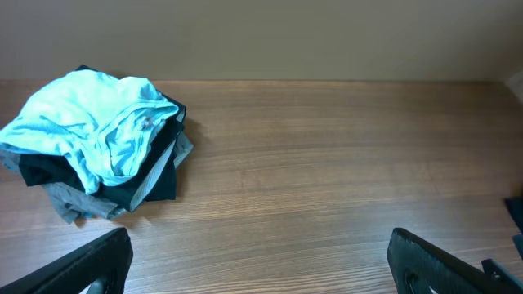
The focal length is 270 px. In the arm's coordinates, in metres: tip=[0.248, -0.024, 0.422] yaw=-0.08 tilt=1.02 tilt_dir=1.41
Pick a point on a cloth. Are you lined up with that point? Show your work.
Cloth: at (90, 121)
Where the gripper would land if lowered straight down: below the picture
Gap right in the picture ≈ -0.243 m
Gap up in the picture ≈ 0.235 m
Picture right, in the arm's axes = (cos(yaw), sin(yaw)) = (cos(-0.08), sin(-0.08)) = (0.997, -0.080)
Picture up, in the arm's axes = (-sin(yaw), cos(yaw)) = (0.080, 0.997)
Move = gap right × picture right + gap up × picture up = -0.243 × (0.997, -0.080) + 0.235 × (0.080, 0.997) = (-0.223, 0.254) m
Goal = tip + move = (0.248, -0.024) + (-0.223, 0.254) = (0.025, 0.230) m
Length of the move = √((-0.223)² + 0.254²) = 0.338 m
Lined up (within 0.02 m)? 0.338 ≥ 0.02, so no
